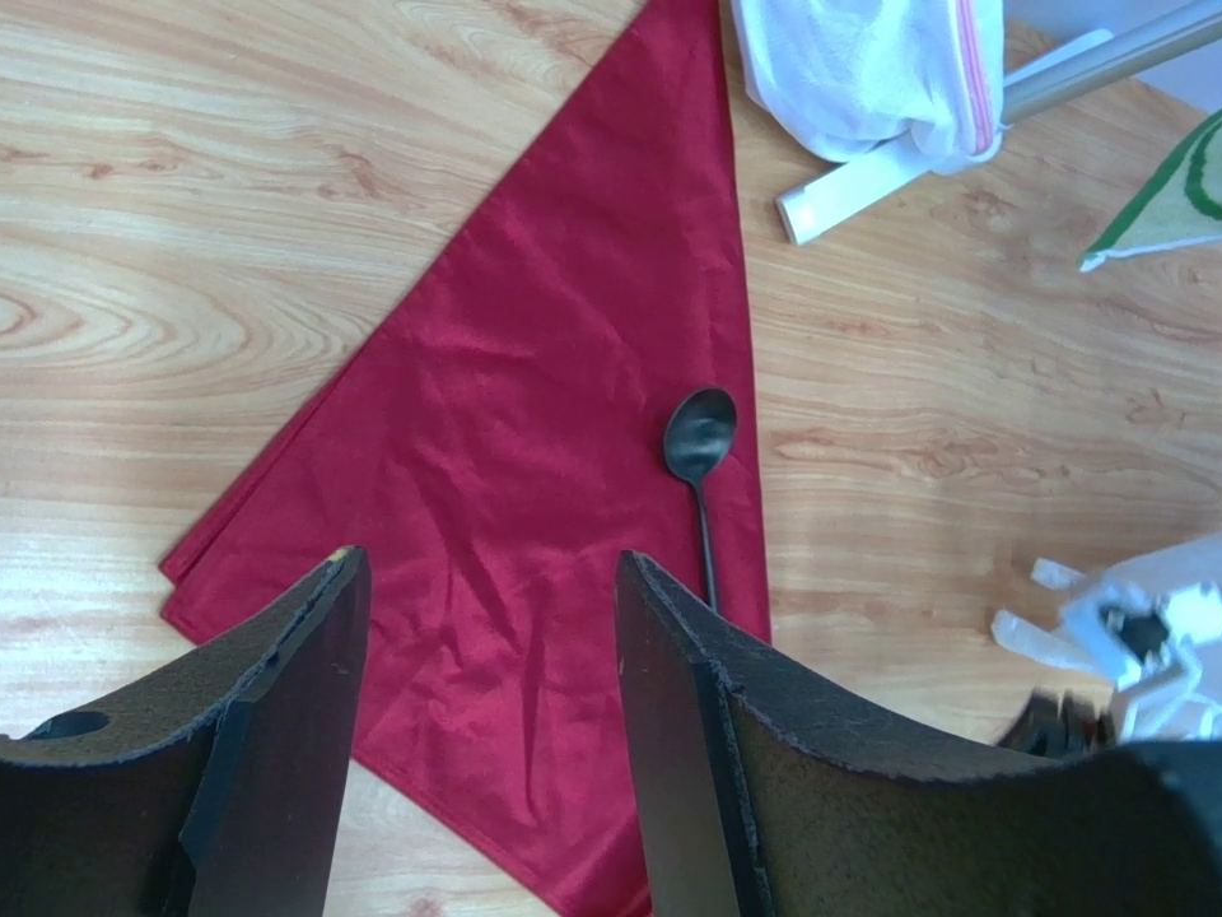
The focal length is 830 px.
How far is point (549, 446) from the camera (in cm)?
42.8
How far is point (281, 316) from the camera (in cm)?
37.4
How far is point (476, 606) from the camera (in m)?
0.41
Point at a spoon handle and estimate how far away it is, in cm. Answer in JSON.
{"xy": [695, 485], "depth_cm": 45.9}
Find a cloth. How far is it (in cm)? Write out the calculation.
Location: (871, 71)
Endpoints: (746, 85), (1002, 85)
Apparent size = 1002 - 746 = 256 px
True size ~ 13.4 cm
Depth = focal length * true size / apparent size = 830 * 13.4 / 256 = 43.4 cm
